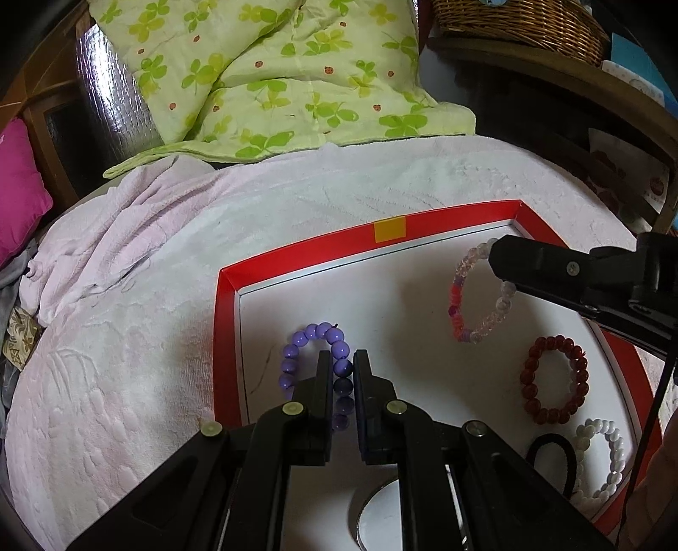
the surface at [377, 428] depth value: 2.8 inches
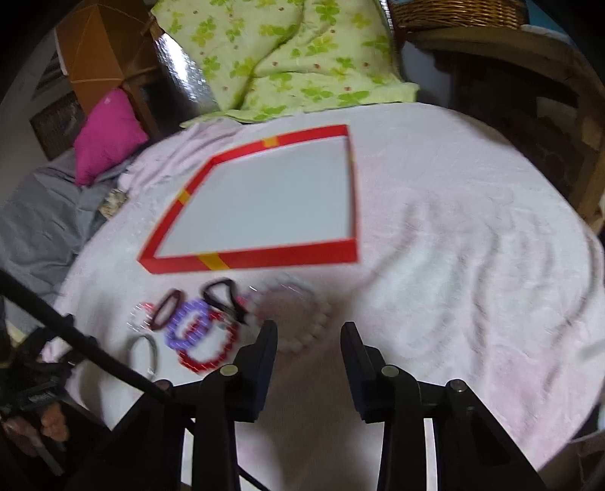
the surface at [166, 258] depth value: 8.8 inches
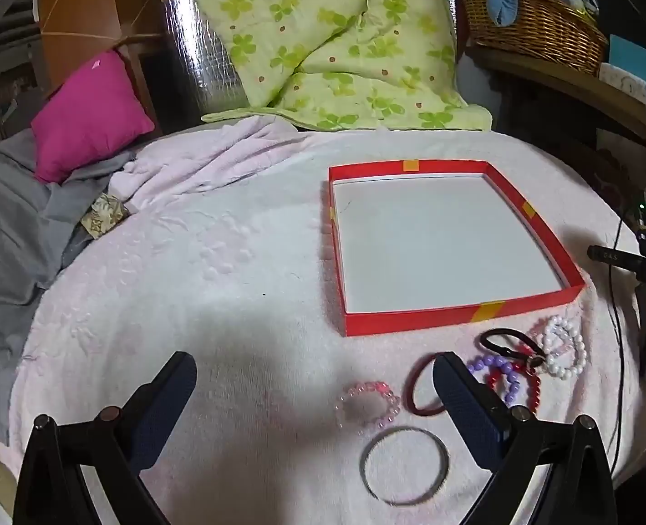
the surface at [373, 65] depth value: 26.5 inches
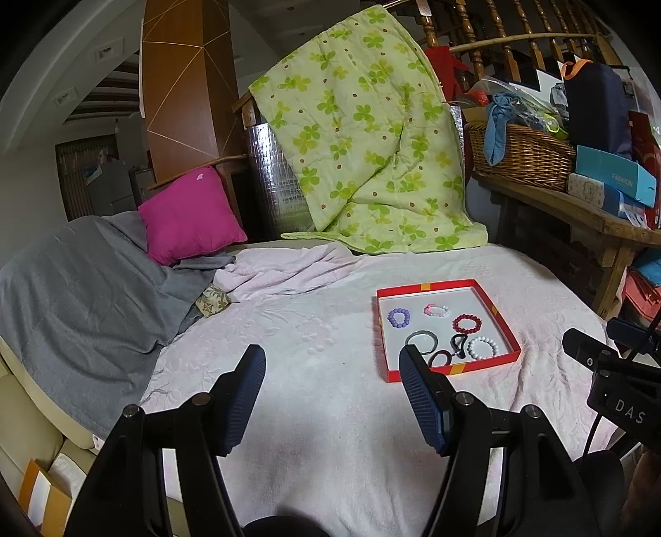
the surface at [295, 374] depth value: 18.3 inches
